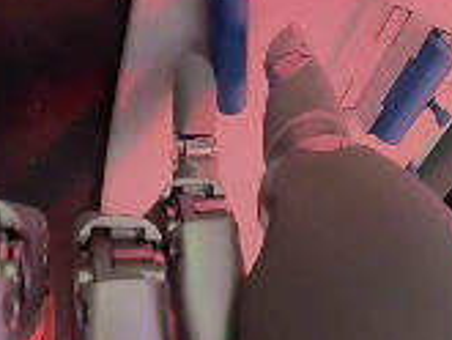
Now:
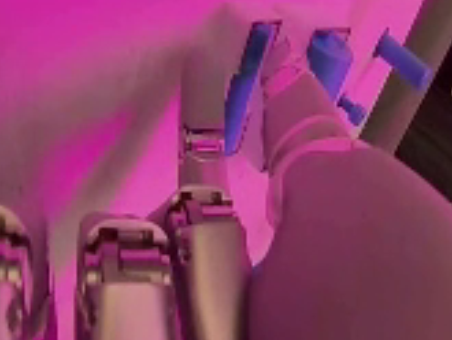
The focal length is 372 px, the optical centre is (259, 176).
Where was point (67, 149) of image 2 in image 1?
[251, 39]
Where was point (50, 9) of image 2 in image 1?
out of view
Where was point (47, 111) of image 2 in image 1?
[252, 2]
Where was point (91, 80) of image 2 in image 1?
out of view
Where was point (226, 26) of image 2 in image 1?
out of view
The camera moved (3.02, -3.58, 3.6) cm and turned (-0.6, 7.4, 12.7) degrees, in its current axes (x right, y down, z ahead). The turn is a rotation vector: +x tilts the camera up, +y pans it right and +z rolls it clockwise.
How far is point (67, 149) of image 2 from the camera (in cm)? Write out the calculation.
Same point in image 1: (251, 39)
Lens distortion: too large to triangulate
Depth by eye ≈ 11.1 cm
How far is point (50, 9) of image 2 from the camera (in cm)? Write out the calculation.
Same point in image 1: out of view, so can't triangulate
Depth by eye ≈ 8.4 cm
